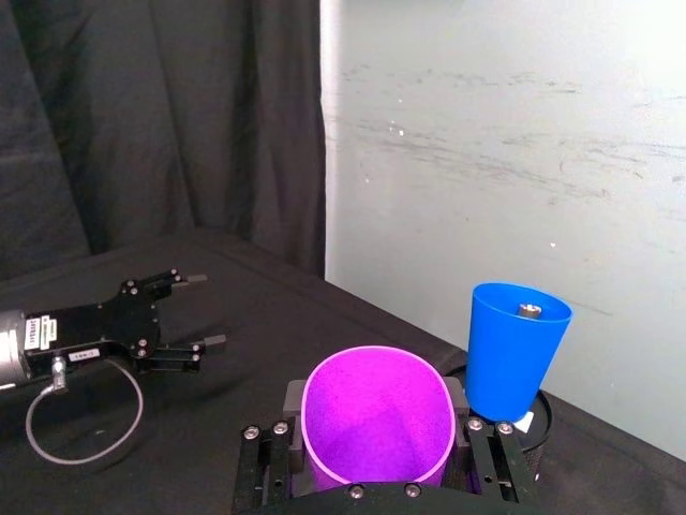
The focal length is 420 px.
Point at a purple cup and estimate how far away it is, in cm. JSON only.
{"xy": [377, 407], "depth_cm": 16.7}
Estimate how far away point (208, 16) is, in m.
0.72
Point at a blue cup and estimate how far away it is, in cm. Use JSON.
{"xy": [512, 346], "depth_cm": 25.9}
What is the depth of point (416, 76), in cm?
75.7
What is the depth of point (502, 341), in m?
0.26
